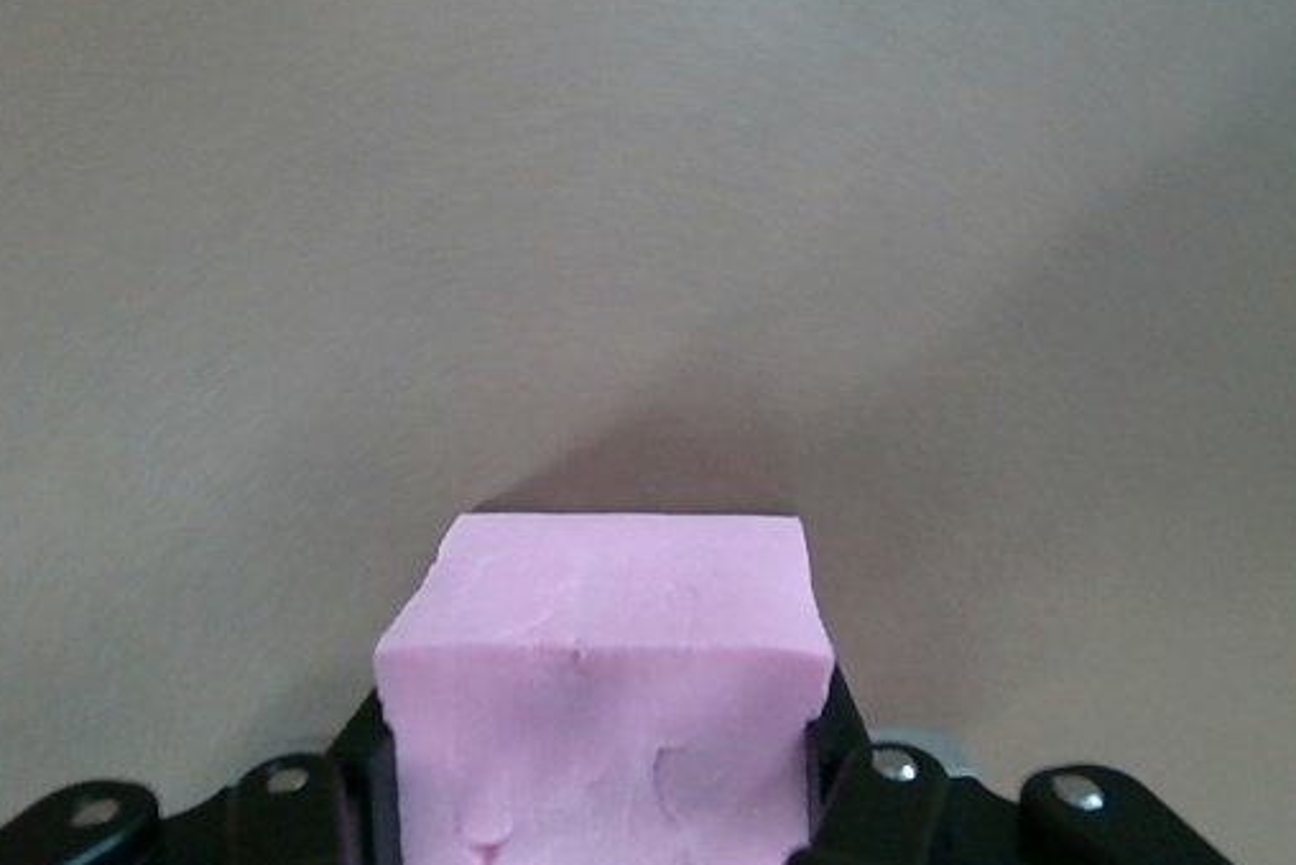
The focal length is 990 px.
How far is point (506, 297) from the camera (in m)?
0.180
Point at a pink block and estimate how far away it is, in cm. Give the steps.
Location: (605, 682)
Opposite edges: (389, 719), (812, 719)
Size in pixels = 812 - 389 = 423 px
True size: about 5.5 cm
Depth = focal length * true size / size in pixels = 990 * 5.5 / 423 = 12.9 cm
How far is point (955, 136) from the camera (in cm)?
17.8
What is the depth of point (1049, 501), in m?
0.184
